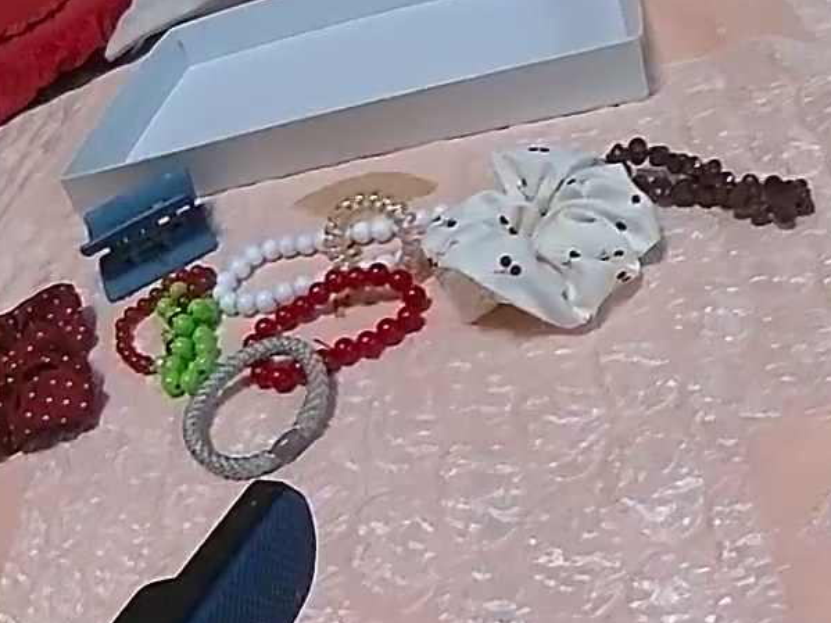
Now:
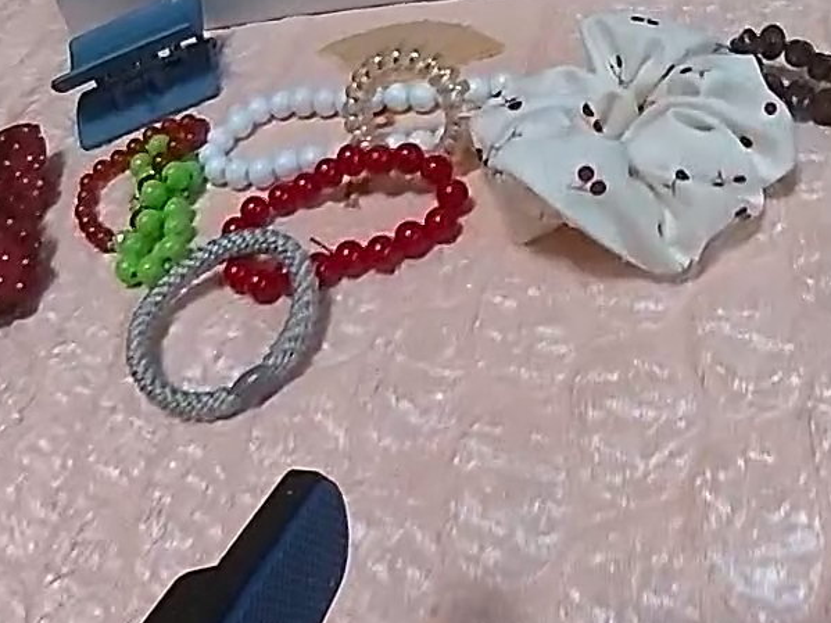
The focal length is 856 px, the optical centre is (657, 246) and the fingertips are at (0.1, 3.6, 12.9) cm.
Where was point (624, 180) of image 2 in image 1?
[534, 264]
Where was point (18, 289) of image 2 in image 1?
[83, 408]
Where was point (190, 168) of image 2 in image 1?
[208, 304]
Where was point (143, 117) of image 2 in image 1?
[157, 270]
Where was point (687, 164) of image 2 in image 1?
[578, 247]
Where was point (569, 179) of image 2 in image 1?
[495, 267]
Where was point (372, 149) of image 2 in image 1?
[350, 271]
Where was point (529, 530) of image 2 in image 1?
[498, 507]
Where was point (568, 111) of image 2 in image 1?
[489, 223]
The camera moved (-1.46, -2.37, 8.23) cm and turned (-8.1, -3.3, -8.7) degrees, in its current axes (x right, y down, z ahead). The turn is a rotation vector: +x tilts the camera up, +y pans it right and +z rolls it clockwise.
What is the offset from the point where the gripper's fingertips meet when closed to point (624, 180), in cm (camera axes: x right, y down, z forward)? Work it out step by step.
Same point in image 1: (534, 264)
Lens distortion: small
With the camera's turn undone = (534, 264) rotated by (8.1, 3.3, 8.7) degrees = (591, 128)
Disparity in y = 128 − 180 = -52 px
Pixels from centre = 128 − 246 = -118 px
Depth = (focal length × move down − pixels from centre × move ahead) / disparity = (856 × (-2.37) − (-118) × 8.23) / (-52) = (-2028.72 − (-971.14)) / (-52) = -1057.58 / (-52) = 20.3 cm
Right of the camera = (x − centre x) × depth / focal length = (624 − 657) × 20.3 / 856 = -0.8 cm
Down from the camera = (y − centre y) × depth / focal length = (180 − 246) × 20.3 / 856 = -1.6 cm
Offset = (right, down, depth) − fingertips = (-0.8, -1.6, 20.3) − (0.1, 3.6, 12.9) = (-0.9, -5.2, 7.4) cm
Would the fingertips close on that exact spot? no
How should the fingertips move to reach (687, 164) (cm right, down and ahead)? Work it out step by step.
Same point in image 1: (578, 247)
Lens distortion: small
With the camera's turn undone = (578, 247) rotated by (8.1, 3.3, 8.7) degrees = (637, 117)
Disparity in x = 637 − 687 = -50 px
Pixels from centre = 637 − 657 = -20 px
Depth = (focal length × move right − pixels from centre × move ahead) / disparity = (856 × (-1.46) − (-20) × 8.23) / (-50) = (-1249.76 − (-164.6)) / (-50) = -1085.16 / (-50) = 21.7 cm
Right of the camera = (x − centre x) × depth / focal length = (687 − 657) × 21.7 / 856 = 0.8 cm
Down from the camera = (y − centre y) × depth / focal length = (164 − 246) × 21.7 / 856 = -2.1 cm
Offset = (right, down, depth) − fingertips = (0.8, -2.1, 21.7) − (0.1, 3.6, 12.9) = (0.7, -5.7, 8.8) cm
Would the fingertips close on that exact spot? no
